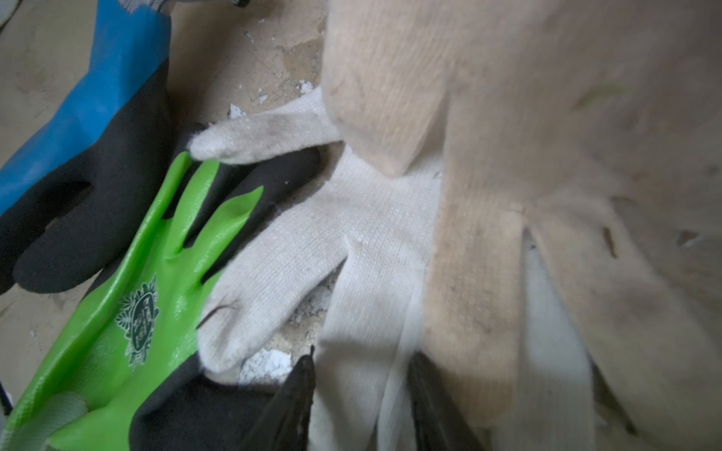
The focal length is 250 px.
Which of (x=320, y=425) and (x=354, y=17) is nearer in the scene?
(x=354, y=17)

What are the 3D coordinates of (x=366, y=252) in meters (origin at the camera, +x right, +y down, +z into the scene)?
(0.003, 0.010, 0.097)

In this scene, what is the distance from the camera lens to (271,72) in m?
0.148

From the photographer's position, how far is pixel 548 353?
0.080m

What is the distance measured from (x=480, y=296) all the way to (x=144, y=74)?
0.559ft

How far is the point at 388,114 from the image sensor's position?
7.2cm

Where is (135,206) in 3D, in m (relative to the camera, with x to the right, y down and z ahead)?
(-0.115, -0.009, 0.130)

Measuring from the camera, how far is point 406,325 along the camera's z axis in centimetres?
9.6

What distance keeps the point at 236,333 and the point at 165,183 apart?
3.42 inches

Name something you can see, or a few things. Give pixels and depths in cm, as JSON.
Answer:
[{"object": "blue-and-black glove", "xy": [98, 97], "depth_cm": 11.6}, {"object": "white knit glove", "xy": [351, 233], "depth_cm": 9.9}]

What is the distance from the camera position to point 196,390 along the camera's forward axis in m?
0.116

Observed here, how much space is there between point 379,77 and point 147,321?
155 millimetres

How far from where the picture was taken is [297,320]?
0.379ft

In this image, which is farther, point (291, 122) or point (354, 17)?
point (291, 122)

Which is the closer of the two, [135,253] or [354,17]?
[354,17]

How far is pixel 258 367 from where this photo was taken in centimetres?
11.7

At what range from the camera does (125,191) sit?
127mm

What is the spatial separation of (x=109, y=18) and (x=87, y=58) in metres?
0.129
